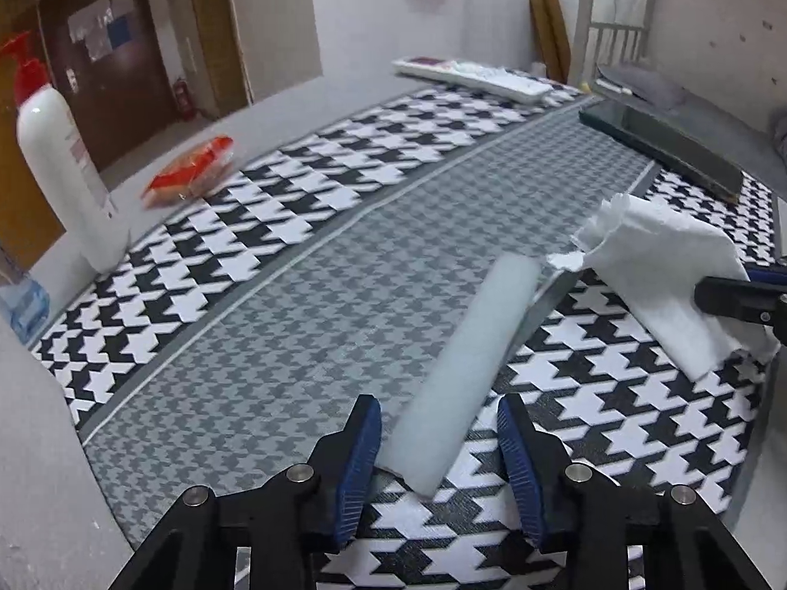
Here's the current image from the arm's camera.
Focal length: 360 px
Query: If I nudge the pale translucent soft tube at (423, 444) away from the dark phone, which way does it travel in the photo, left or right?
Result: left
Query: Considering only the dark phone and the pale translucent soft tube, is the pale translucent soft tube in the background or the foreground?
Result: the foreground
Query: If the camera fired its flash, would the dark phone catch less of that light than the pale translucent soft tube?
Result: yes
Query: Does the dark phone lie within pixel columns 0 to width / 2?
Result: no
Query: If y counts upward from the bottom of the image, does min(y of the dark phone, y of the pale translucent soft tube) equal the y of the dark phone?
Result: no
